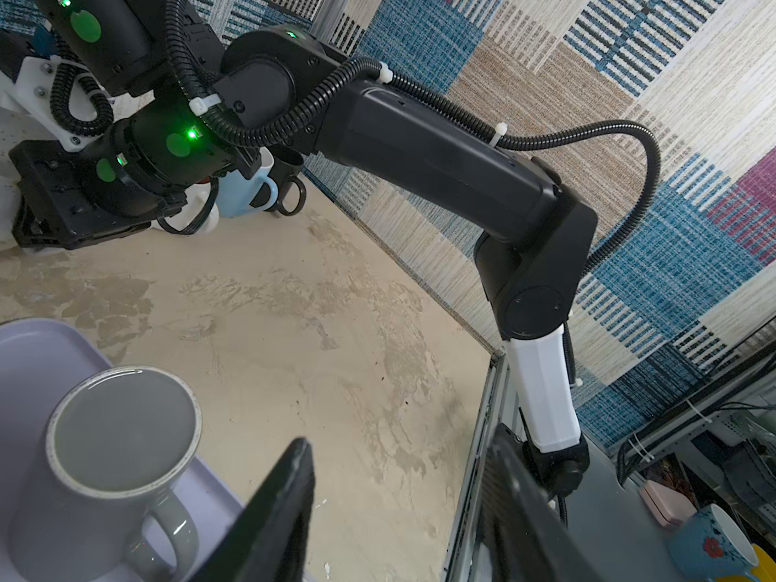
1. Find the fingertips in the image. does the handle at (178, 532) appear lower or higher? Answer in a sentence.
In the image, the handle at (178, 532) appears lower than the fingertips.
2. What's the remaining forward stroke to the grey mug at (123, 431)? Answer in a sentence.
The axial distance from the jaws to the grey mug at (123, 431) is 3.4 inches.
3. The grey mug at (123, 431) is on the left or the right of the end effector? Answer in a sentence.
In the photo, the grey mug at (123, 431) is found to the left of the gripper.
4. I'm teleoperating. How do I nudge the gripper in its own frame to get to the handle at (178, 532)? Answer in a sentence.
To bring the fingertips to the handle at (178, 532), the gripper must move 5.1 inches to the left, 6.0 inches down and 2.6 inches forward.
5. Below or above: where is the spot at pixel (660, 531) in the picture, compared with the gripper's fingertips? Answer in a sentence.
The spot at pixel (660, 531) appears below the gripper's fingertips in the picture.
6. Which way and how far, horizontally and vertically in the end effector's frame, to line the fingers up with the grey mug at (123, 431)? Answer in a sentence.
In the gripper's own frame, pointing the fingers straight at the grey mug at (123, 431) calls for a shift of 6.2 inches to the left and 3.8 inches down.
